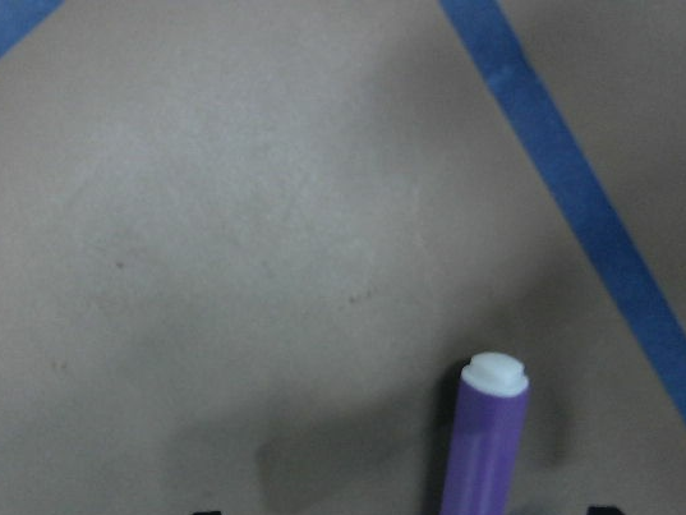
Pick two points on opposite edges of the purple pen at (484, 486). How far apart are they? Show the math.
Actual size ~ 1.6 cm
Edge pixels: (446, 480), (509, 490)
Apparent size = sqrt((509 - 446)**2 + (490 - 480)**2) = 64 px
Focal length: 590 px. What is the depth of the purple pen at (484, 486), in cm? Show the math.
Distance = focal length * actual size / apparent size = 590 * 1.6 / 64 = 14.8 cm
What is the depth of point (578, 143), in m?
0.132
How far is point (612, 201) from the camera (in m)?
0.135
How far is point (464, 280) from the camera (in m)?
0.142
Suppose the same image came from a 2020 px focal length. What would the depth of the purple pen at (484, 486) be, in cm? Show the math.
Distance = focal length * actual size / apparent size = 2020 * 1.6 / 64 = 50.5 cm
